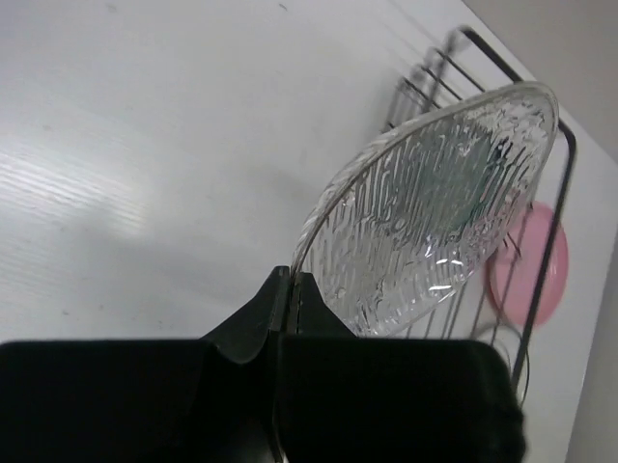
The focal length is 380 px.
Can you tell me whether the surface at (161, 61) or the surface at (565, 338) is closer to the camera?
The surface at (161, 61) is nearer the lens.

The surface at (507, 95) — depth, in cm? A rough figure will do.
That's 16 cm.

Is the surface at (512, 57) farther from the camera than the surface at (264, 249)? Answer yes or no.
Yes

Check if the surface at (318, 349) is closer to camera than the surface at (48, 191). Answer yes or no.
Yes

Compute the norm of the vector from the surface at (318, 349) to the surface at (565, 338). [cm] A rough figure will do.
Straight line: 84 cm.

